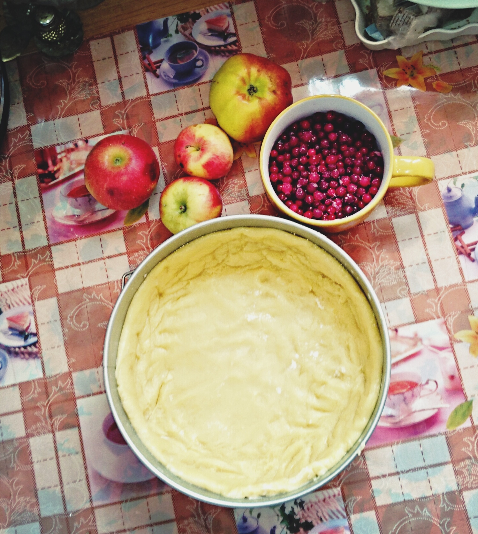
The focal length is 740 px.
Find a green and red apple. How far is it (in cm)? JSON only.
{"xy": [248, 95], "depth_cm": 63.4}
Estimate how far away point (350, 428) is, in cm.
58.7
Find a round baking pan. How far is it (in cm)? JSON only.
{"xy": [118, 328], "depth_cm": 59.4}
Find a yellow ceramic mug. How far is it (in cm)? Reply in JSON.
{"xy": [373, 123], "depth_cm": 62.3}
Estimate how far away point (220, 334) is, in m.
0.647
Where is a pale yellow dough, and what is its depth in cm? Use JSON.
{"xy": [248, 362], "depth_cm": 64.5}
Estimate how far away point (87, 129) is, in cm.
68.0
